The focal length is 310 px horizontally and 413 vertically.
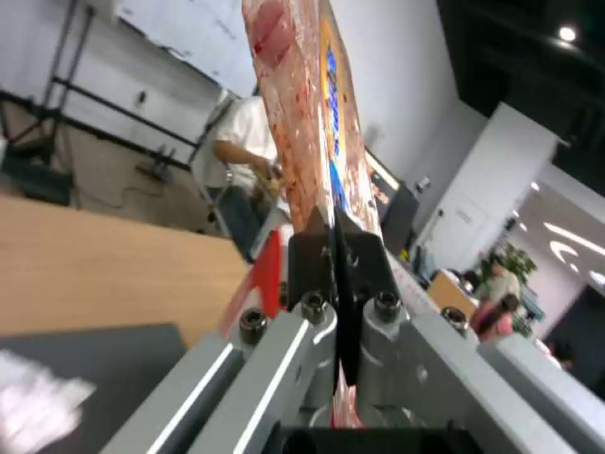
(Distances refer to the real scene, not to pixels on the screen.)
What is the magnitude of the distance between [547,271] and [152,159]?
5.79 metres

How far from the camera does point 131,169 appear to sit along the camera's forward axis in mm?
2697

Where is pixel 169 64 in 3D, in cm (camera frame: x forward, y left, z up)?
(281.2, 121.7, 111.7)

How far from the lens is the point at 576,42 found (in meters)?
3.51

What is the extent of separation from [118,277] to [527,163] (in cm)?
533.1

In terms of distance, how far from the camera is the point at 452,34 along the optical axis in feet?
15.46

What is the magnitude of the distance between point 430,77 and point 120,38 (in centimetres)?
454.5

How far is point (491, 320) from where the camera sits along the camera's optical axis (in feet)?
10.65

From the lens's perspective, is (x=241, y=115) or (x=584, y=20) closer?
(x=241, y=115)

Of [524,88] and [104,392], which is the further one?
[524,88]

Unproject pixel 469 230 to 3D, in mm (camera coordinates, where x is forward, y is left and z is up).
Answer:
(4678, -2579, -49)

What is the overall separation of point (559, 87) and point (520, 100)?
635 mm

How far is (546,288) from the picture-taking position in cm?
482.4

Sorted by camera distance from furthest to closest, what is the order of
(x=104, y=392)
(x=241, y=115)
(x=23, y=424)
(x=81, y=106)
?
(x=81, y=106)
(x=241, y=115)
(x=104, y=392)
(x=23, y=424)

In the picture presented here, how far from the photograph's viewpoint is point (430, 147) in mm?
5715

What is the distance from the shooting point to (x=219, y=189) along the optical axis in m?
2.02

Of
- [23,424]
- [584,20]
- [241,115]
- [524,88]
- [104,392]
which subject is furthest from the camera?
[524,88]

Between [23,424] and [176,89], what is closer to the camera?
[23,424]

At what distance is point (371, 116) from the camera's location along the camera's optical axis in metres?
4.69

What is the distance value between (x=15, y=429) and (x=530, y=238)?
19.975 feet

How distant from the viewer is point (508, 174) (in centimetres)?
450.0

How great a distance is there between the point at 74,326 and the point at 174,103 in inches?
113.99

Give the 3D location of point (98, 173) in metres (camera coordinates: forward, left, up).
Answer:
(2.328, 1.558, 0.305)
